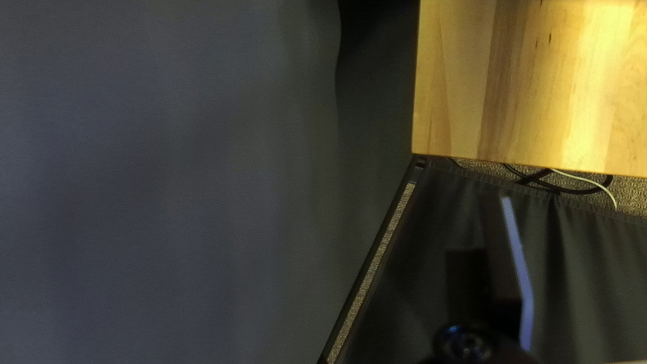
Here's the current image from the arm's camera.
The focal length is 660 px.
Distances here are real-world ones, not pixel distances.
<question>Say how far pixel 613,97 is from pixel 502,35. A rough figure will do.</question>
<answer>4 inches.</answer>
<question>Say how far pixel 123,246 is from pixel 542,239. A rough figure will do.</question>
<answer>32 inches.</answer>
<question>Say how far pixel 536,25 is from pixel 82,76. A rough figure will do.</question>
<answer>12 inches.</answer>
<question>Range to pixel 123,246? A rough figure will do.</question>
<answer>15 inches.</answer>
<question>From the camera's point of view, is pixel 82,76 or pixel 542,239 farther away?</question>
<answer>Pixel 542,239.</answer>
